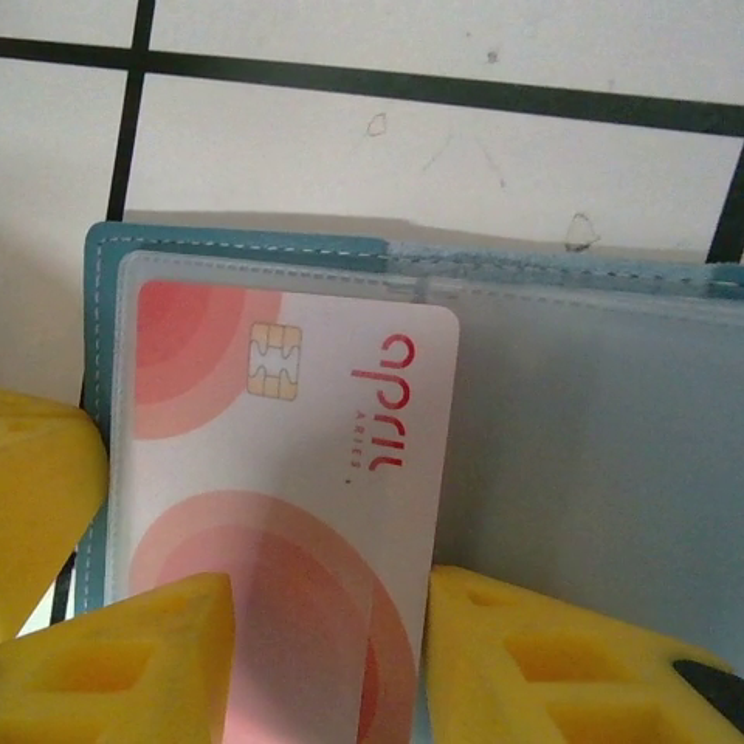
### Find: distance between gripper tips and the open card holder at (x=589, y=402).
1.9 inches

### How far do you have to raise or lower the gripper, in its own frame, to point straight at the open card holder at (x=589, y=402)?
up 1.3 inches

